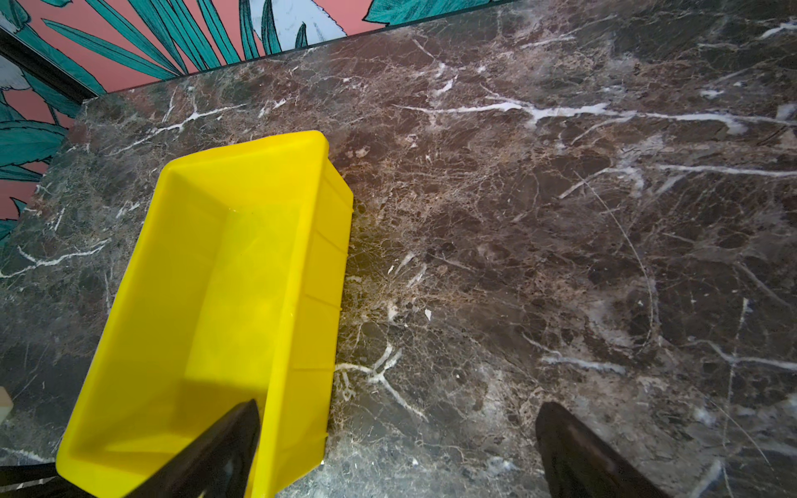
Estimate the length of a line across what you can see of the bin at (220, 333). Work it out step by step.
Physical size ≈ 17.6 cm
Opposite edges: (114, 304), (337, 329)
Size in the image = √((337 - 114)² + (329 - 304)²) = 224 px
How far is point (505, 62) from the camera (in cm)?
27.2
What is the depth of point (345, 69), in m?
0.341
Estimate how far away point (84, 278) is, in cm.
37.4
